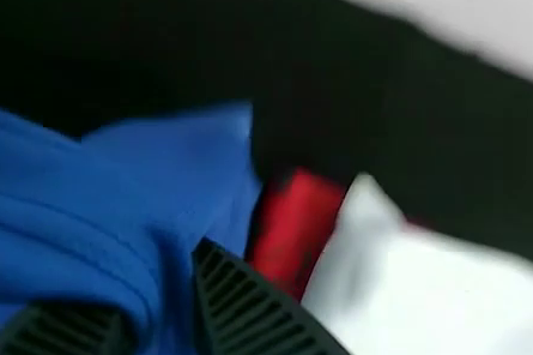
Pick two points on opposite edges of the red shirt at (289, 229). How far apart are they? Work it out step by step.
Actual size ≈ 3.1 cm
Endpoints: (259, 215), (324, 245)
Size in pixels = sqrt((324 - 259)^2 + (245 - 215)^2) = 72 px
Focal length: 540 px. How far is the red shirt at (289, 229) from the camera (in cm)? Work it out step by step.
Depth = focal length * actual size / size in pixels = 540 * 3.1 / 72 = 23.2 cm
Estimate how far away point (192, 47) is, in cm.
27.2
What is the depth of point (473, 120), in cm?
29.5
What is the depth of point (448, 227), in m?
0.271
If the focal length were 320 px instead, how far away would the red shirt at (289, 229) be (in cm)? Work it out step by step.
Depth = focal length * actual size / size in pixels = 320 * 3.1 / 72 = 13.8 cm
